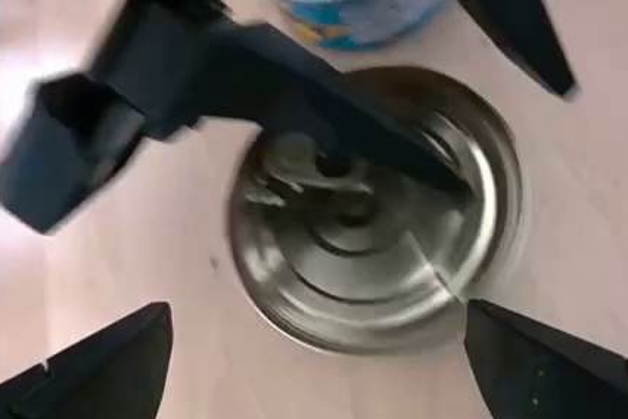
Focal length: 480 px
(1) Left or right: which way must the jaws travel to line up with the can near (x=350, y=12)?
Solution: right
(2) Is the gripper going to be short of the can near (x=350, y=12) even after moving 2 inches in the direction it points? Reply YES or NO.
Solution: YES
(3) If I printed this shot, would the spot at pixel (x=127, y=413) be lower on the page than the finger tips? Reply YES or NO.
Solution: YES
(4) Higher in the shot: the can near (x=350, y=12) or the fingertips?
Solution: the can near (x=350, y=12)
